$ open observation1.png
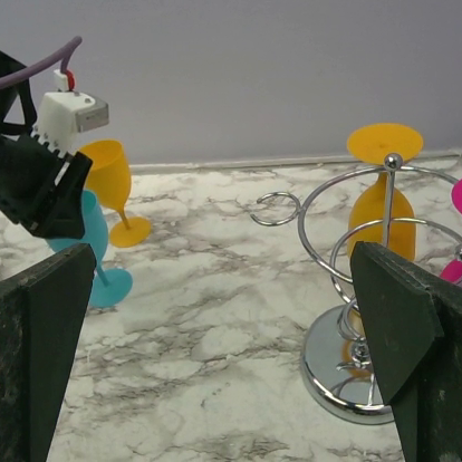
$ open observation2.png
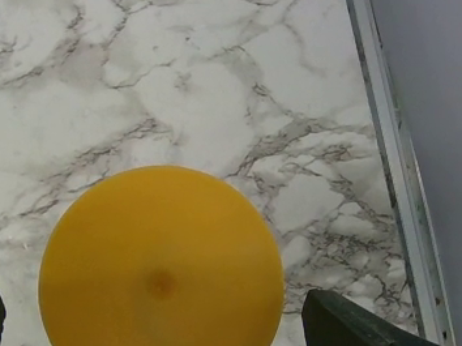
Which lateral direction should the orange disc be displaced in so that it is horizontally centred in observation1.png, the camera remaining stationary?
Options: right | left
left
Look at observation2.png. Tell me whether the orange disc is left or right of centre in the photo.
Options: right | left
left
